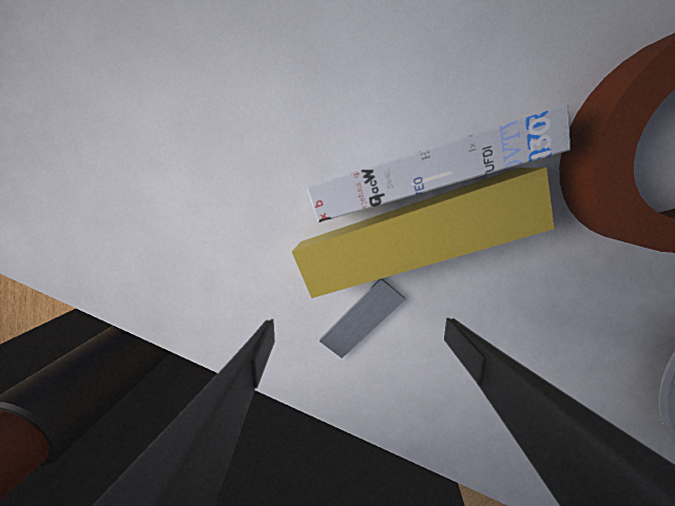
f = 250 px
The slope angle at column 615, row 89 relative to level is 89°.
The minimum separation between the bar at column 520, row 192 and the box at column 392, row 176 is 0.006 m.
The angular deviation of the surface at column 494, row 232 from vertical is 90°.
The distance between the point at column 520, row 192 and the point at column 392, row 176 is 0.070 m.
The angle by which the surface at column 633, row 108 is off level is 0°.
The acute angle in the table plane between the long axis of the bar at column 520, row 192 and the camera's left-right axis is 20°.
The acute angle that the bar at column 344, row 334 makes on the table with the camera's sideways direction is 51°.
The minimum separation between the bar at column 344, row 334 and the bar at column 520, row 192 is 0.010 m.
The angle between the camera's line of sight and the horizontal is 71°.
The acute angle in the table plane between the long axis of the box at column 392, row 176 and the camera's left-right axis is 17°.
